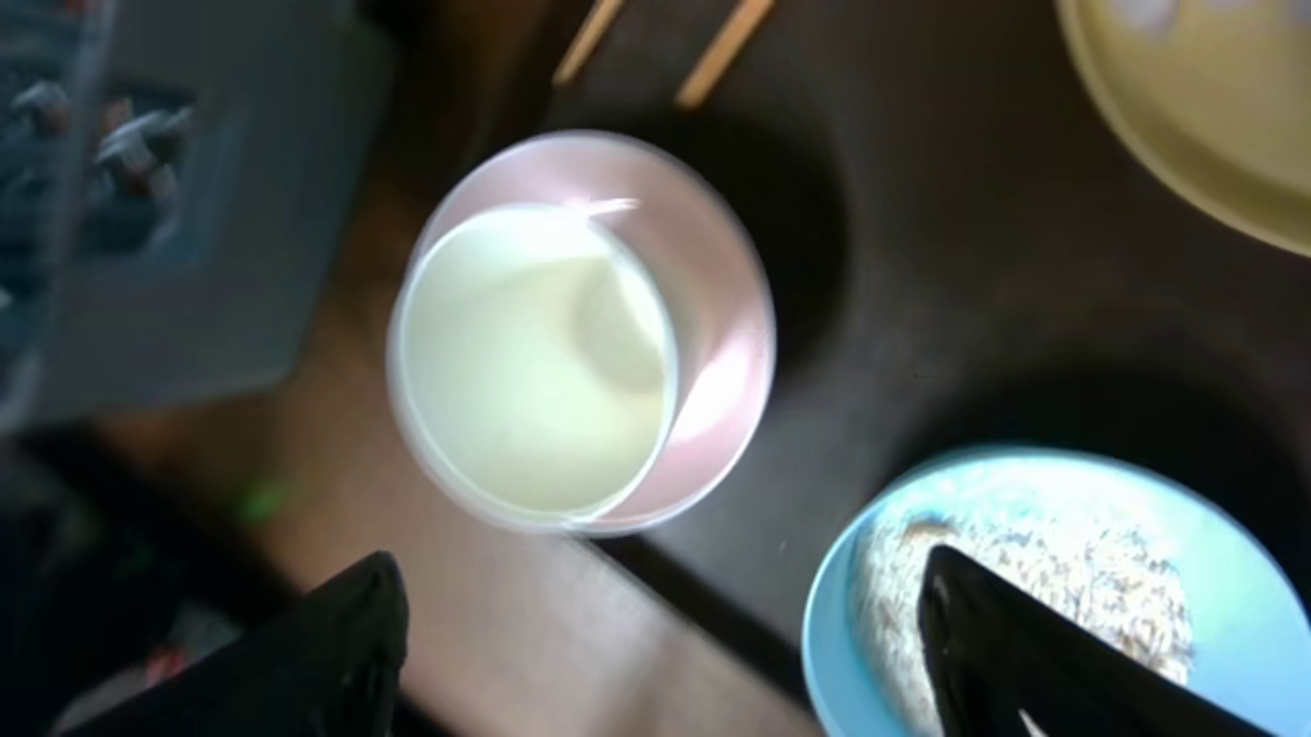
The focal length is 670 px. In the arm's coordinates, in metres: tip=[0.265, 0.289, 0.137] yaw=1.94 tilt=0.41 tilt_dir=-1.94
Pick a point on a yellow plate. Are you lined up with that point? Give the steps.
Yellow plate: at (1199, 84)
Going straight down, the gripper lands at: (779, 401)
Error right in the image ≈ 0.110 m
Error up in the image ≈ 0.097 m
Image right, in the arm's axes = (cos(yaw), sin(yaw)) = (cos(1.94), sin(1.94)) = (-0.361, 0.933)
Image up, in the arm's axes = (-sin(yaw), cos(yaw)) = (-0.933, -0.361)
Move = error right × image right + error up × image up = 0.110 × (-0.361, 0.933) + 0.097 × (-0.933, -0.361) = (-0.130, 0.068) m
Target = tip + move = (0.265, 0.289) + (-0.130, 0.068) = (0.135, 0.357) m
Distance to move = √((-0.130)² + 0.068²) = 0.147 m
Lined up (within 0.02 m)? 0.147 ≥ 0.02, so no
